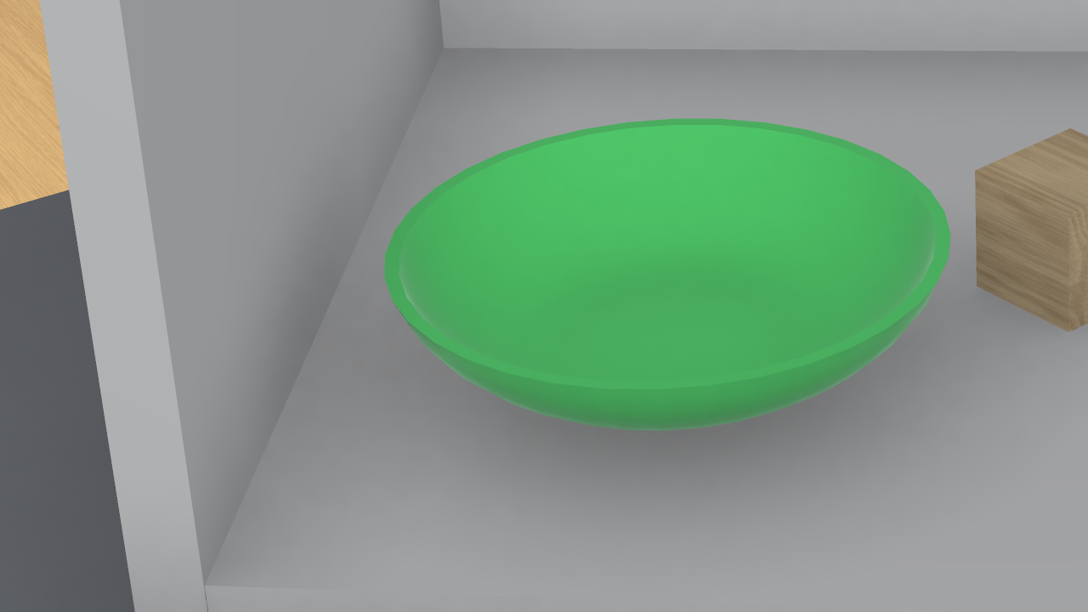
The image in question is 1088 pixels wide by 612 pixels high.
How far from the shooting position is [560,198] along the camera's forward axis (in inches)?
29.67

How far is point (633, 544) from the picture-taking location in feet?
2.171

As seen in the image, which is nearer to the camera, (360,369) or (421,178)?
(360,369)

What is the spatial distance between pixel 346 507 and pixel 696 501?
0.068 m

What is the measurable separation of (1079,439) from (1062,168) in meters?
0.068

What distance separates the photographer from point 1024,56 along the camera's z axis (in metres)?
0.834

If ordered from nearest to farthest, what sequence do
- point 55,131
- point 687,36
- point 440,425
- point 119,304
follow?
1. point 119,304
2. point 440,425
3. point 687,36
4. point 55,131

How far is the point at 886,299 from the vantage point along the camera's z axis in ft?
2.340

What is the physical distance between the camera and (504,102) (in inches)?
32.79

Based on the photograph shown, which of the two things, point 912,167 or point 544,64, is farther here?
point 544,64

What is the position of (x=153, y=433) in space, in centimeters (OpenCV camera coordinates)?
(-7.2, 2.3, 64.4)

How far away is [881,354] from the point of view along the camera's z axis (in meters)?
0.717

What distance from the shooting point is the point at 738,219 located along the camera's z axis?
0.751 metres

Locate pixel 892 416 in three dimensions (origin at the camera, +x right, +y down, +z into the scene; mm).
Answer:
(69, 22, 695)

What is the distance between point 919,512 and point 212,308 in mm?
139

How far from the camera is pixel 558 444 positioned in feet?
2.280

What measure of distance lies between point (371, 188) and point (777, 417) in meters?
0.134
